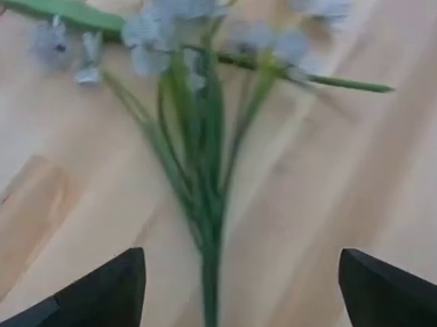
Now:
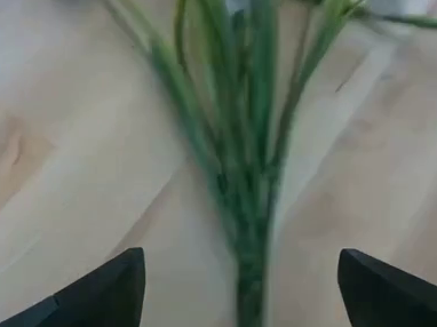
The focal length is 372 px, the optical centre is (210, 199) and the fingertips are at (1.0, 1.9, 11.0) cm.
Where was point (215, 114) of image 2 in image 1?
[185, 161]
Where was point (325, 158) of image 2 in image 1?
[263, 181]
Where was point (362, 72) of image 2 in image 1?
[291, 116]
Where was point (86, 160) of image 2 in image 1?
[106, 196]
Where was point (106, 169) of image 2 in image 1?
[119, 201]
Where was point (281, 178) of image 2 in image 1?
[229, 199]
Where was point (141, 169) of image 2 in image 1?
[140, 200]
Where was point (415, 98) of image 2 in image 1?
[328, 133]
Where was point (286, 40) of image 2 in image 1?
[237, 99]
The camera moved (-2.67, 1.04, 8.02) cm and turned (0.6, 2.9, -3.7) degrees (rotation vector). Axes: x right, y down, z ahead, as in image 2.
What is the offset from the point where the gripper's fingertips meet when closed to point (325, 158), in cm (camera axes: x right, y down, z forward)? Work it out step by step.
Match in image 1: (263, 181)
Lens distortion: small
With the camera's turn undone = (263, 181) rotated by (-0.6, -2.9, 3.7) degrees = (245, 188)
Parallax in x = 245 - 325 = -80 px
Pixels from centre = 245 - 210 = 35 px
Depth = (focal length * move right - pixels from centre * move ahead) / parallax = (372 * (-2.67) - 35 * 8.02) / (-80) = (-993.24 - 280.7) / (-80) = -1273.94 / (-80) = 15.9 cm
Right of the camera = (x - centre x) * depth / focal length = (325 - 210) * 15.9 / 372 = 4.9 cm
Down from the camera = (y - centre y) * depth / focal length = (158 - 199) * 15.9 / 372 = -1.8 cm
Offset = (right, down, depth) - fingertips = (4.9, -1.8, 15.9) - (1.0, 1.9, 11.0) = (3.9, -3.7, 4.9) cm
Between the fingers? no
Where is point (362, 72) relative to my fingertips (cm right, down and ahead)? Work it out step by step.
Match in image 1: (291, 116)
Lens distortion: small
With the camera's turn undone = (291, 116) rotated by (-0.6, -2.9, 3.7) degrees = (276, 126)
Parallax in x = 276 - 362 = -86 px
Pixels from centre = 276 - 210 = 66 px
Depth = (focal length * move right - pixels from centre * move ahead) / parallax = (372 * (-2.67) - 66 * 8.02) / (-86) = (-993.24 - 529.32) / (-86) = -1522.56 / (-86) = 17.7 cm
Right of the camera = (x - centre x) * depth / focal length = (362 - 210) * 17.7 / 372 = 7.2 cm
Down from the camera = (y - centre y) * depth / focal length = (72 - 199) * 17.7 / 372 = -6.0 cm
Offset = (right, down, depth) - fingertips = (7.2, -6.0, 17.7) - (1.0, 1.9, 11.0) = (6.2, -7.9, 6.7) cm
Between the fingers? no
